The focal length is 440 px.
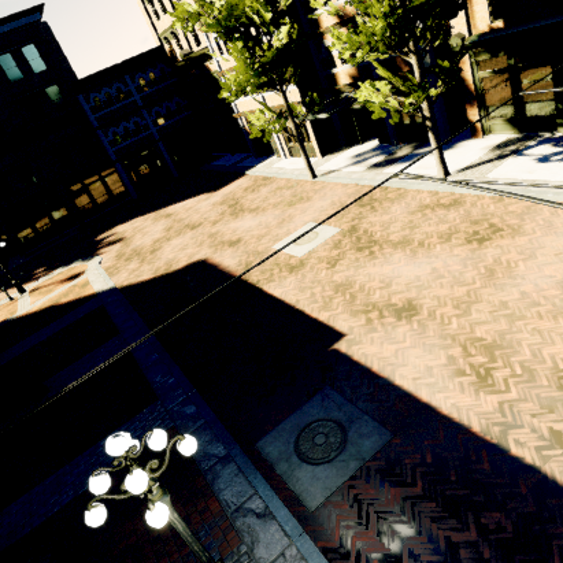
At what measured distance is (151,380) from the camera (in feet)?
40.9

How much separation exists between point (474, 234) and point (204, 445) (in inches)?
370

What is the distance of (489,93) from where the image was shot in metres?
17.5

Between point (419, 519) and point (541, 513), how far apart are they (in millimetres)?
1658

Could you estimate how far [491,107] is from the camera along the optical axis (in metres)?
17.8

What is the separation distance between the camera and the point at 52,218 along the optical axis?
111 feet

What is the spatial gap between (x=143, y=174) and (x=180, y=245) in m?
18.8

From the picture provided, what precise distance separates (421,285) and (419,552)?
6.73 metres

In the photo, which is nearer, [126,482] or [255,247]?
[126,482]

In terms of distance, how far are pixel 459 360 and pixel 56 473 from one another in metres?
9.71

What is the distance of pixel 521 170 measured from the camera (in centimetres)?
1493

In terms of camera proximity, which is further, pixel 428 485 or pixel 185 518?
pixel 185 518

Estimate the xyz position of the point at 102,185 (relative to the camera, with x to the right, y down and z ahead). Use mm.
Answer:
(-14970, -8038, 35365)

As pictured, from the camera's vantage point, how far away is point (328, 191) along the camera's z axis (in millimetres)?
20542

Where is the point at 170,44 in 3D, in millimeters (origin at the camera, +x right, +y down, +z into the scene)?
(-8967, -19092, 34043)

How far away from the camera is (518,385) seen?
8.31m

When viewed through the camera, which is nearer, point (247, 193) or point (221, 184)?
point (247, 193)

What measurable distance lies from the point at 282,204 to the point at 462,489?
16.0 meters

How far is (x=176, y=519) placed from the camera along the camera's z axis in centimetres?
565

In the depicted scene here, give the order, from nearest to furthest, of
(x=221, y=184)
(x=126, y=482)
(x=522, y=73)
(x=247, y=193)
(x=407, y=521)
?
(x=126, y=482), (x=407, y=521), (x=522, y=73), (x=247, y=193), (x=221, y=184)

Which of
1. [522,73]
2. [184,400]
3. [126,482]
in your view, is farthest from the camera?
[522,73]

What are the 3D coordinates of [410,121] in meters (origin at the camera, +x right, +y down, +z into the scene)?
(6.01, -7.61, 20.73)

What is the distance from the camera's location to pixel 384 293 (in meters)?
12.2
